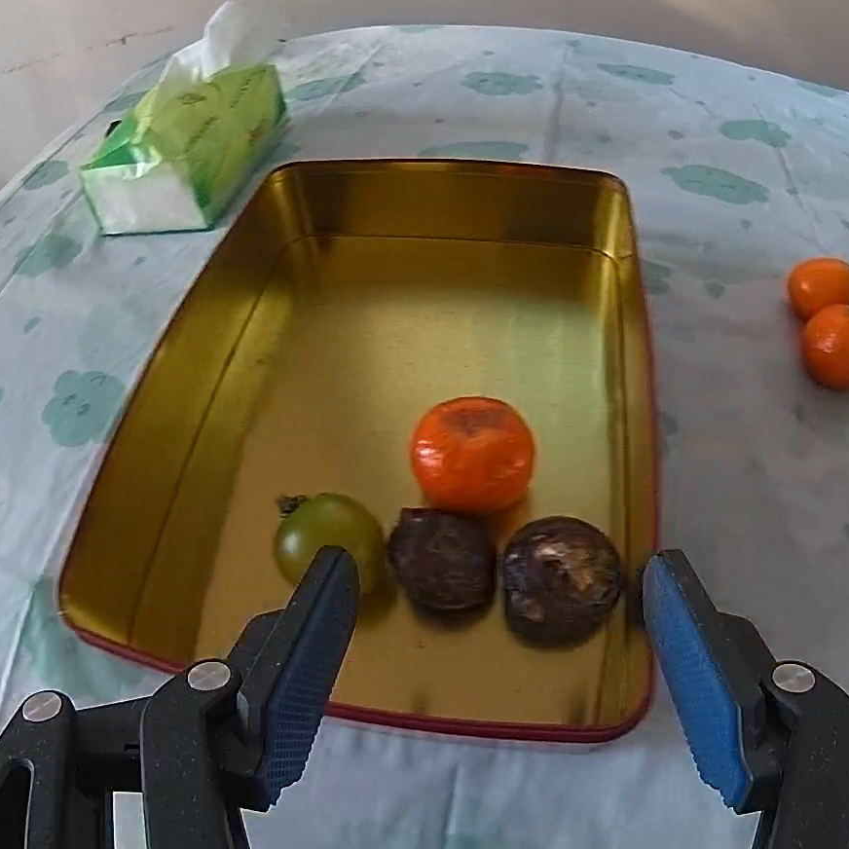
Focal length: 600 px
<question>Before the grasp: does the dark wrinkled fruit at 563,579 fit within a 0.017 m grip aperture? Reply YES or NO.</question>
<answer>NO</answer>
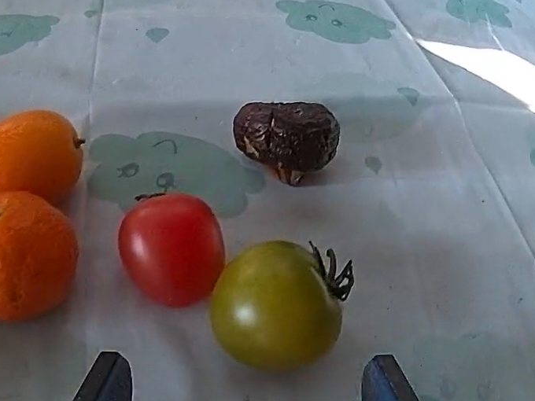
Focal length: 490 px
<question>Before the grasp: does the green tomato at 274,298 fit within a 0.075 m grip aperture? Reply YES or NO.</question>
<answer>YES</answer>
